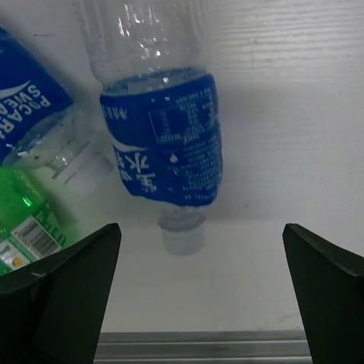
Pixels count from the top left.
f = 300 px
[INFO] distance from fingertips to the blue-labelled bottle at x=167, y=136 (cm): 5.0
